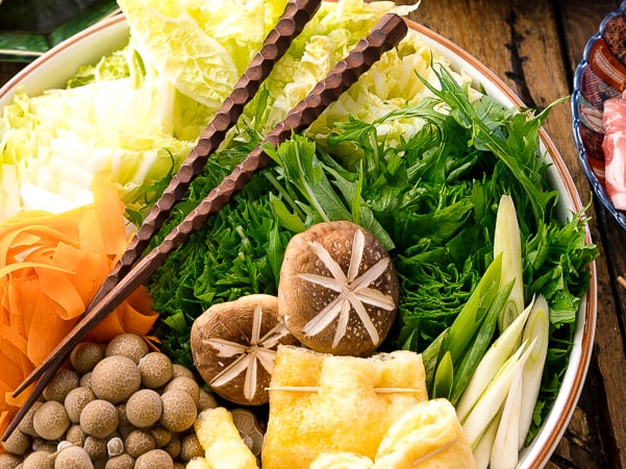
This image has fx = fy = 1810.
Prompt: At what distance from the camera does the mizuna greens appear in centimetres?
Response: 88.6 cm

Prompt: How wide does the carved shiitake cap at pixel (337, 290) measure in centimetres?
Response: 6.3 cm

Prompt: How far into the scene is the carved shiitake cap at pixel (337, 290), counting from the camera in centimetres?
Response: 83.0 cm

